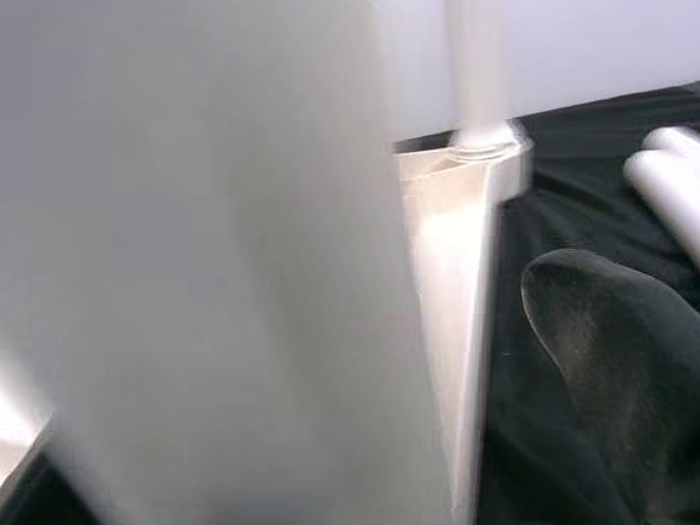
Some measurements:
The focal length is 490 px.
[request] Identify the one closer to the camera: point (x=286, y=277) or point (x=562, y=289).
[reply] point (x=286, y=277)
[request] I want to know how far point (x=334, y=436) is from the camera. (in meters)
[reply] 0.07
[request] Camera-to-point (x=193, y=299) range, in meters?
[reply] 0.06
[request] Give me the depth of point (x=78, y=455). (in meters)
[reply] 0.06
